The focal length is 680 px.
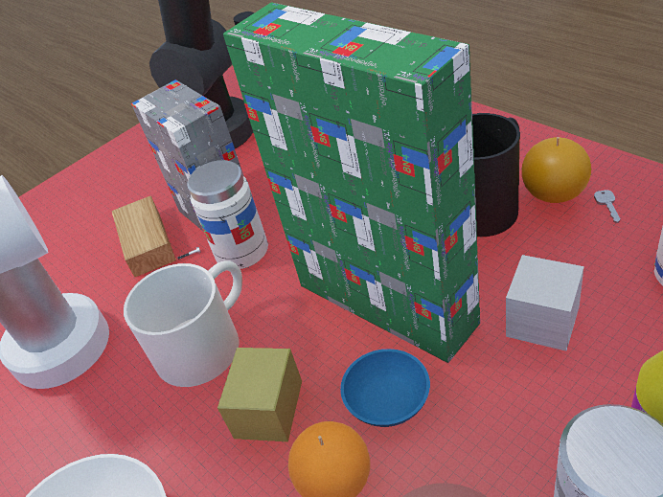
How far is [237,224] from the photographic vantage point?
71.8 centimetres

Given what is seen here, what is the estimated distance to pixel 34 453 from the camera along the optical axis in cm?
63.7

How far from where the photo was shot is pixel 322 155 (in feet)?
1.788

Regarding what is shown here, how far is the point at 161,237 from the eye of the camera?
78.4cm

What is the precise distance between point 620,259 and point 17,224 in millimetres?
571

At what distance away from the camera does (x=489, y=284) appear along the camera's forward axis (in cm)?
68.5

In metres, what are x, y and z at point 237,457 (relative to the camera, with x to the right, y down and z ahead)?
(-0.083, 0.184, 0.595)

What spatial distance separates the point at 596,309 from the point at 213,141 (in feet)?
1.403

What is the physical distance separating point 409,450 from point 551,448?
116mm

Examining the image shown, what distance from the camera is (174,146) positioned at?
71.5 cm

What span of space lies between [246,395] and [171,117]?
31.4 cm

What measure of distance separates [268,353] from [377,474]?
0.140m

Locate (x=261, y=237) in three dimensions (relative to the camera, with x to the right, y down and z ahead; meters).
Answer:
(-0.079, -0.013, 0.755)

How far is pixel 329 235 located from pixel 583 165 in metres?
0.294

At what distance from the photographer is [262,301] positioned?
72.5 cm

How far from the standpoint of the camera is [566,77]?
2.234 meters

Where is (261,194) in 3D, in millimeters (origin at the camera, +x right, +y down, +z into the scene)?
(-90, -68, 859)

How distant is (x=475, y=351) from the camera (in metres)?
0.630

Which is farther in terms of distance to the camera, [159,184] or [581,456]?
[159,184]
